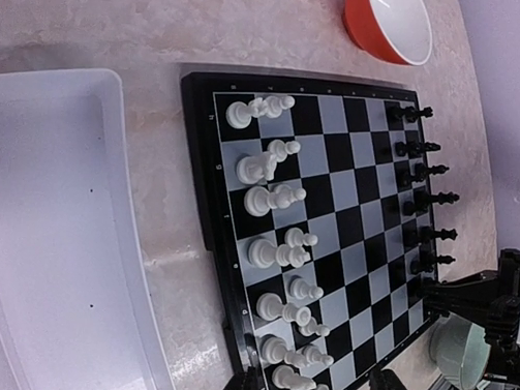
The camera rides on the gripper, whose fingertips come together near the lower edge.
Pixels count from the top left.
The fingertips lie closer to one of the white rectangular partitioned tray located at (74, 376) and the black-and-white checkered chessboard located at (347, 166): the white rectangular partitioned tray.
